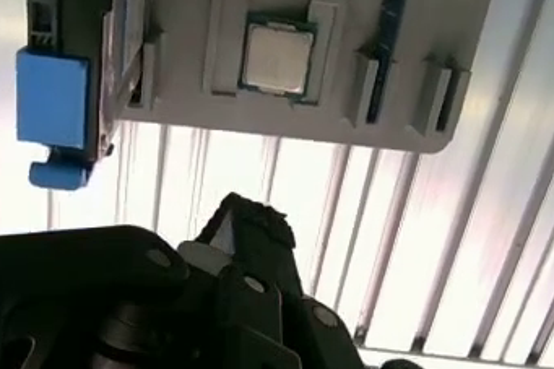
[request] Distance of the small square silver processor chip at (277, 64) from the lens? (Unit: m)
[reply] 0.324 m
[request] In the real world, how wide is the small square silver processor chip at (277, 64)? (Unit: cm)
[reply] 3.2 cm
